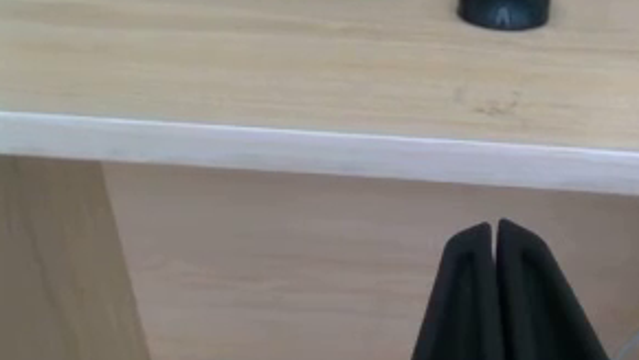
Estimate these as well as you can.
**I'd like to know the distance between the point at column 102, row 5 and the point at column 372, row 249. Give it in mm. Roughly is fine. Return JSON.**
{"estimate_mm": 572}

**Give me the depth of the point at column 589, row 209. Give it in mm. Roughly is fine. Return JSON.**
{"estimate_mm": 835}

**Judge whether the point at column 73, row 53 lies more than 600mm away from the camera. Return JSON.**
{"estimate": false}

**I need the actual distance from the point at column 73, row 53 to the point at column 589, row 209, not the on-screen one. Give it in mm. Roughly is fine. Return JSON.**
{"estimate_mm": 654}

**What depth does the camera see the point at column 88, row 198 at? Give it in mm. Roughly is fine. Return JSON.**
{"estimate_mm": 902}

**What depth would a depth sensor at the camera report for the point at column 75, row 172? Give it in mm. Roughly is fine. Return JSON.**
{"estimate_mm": 875}

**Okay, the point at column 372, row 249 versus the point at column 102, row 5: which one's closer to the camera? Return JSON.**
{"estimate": "point at column 102, row 5"}

